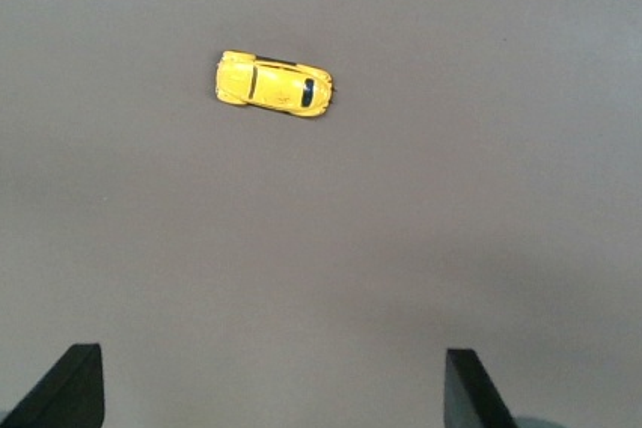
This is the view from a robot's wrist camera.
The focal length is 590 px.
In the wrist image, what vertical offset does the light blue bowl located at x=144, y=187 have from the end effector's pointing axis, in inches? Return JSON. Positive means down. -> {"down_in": null}
